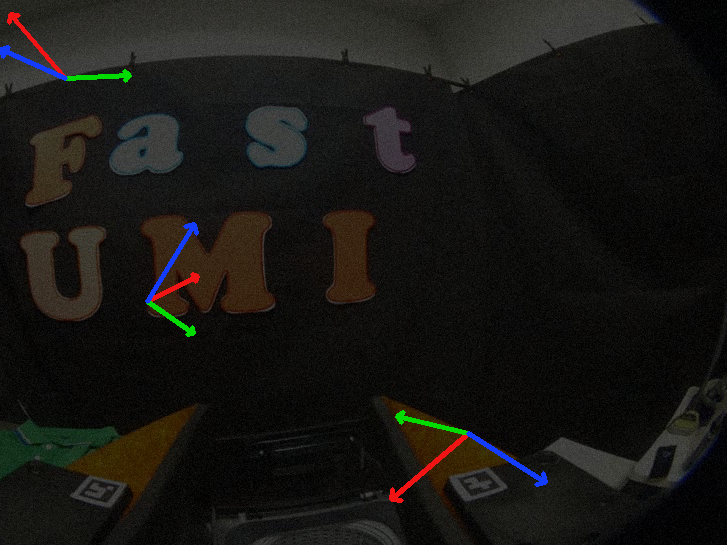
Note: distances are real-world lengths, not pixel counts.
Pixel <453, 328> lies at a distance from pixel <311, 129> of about 0.93 m.
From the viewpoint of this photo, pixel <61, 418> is 0.70 m away.
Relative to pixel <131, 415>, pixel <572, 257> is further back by 0.21 m.
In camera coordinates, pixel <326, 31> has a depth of 1.43 m.
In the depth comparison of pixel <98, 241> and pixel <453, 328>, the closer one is pixel <98, 241>.
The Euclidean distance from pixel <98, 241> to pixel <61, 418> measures 0.79 m.
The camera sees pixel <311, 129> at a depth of 1.03 m.
